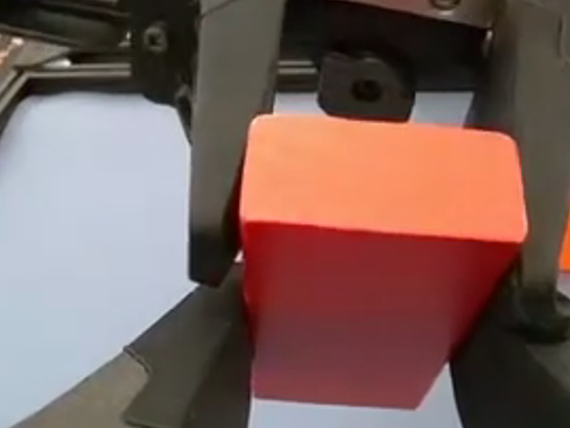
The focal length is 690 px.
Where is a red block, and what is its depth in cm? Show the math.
Position in the image: (380, 206)
Endpoints: (244, 253), (504, 274)
Apparent span = √((504 - 244)² + (274 - 253)²) = 261 px
Real span ≈ 3.2 cm
Depth = focal length · real span / apparent span = 690 · 3.2 / 261 = 8.5 cm
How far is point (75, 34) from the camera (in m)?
0.169
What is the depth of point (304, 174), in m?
0.083
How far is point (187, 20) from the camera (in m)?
0.136
